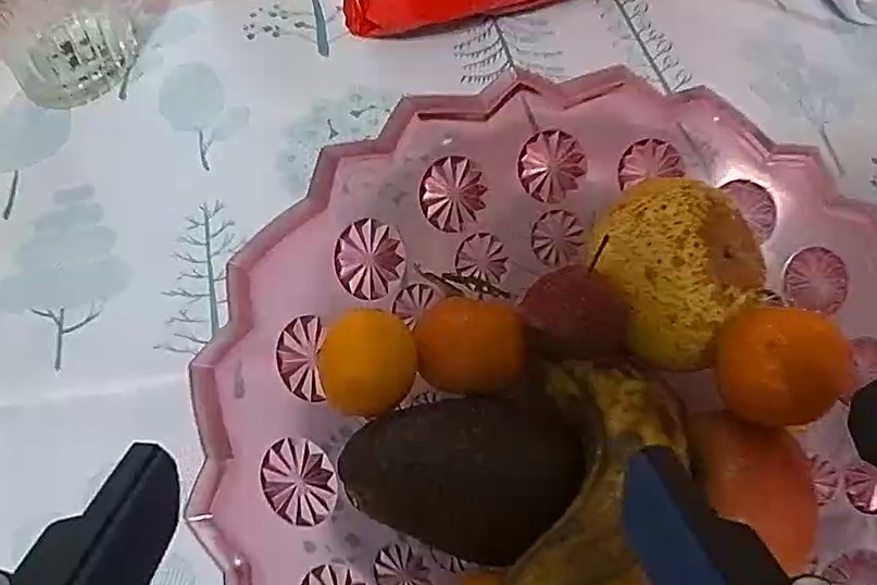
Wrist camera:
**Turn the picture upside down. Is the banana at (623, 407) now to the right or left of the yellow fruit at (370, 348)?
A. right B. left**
B

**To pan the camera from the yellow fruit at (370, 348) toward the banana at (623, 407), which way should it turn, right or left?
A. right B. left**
A

